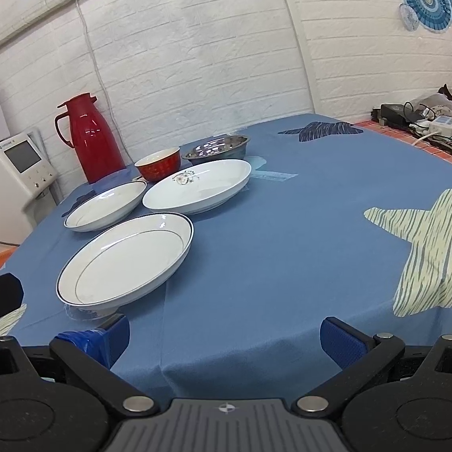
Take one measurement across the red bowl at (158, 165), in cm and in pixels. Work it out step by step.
Actual size ≈ 9.1 cm
Edge pixels: (141, 174), (179, 155)
Size in pixels = sqrt((179 - 141)^2 + (174 - 155)^2) = 42 px
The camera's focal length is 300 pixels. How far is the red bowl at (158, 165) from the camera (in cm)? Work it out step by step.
Distance from the camera = focal length * actual size / size in pixels = 300 * 9.1 / 42 = 65.0 cm
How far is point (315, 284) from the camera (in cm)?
24.7
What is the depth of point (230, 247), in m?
0.33
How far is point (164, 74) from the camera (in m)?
0.84
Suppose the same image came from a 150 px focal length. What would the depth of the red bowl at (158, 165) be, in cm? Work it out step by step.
Distance from the camera = focal length * actual size / size in pixels = 150 * 9.1 / 42 = 32.5 cm
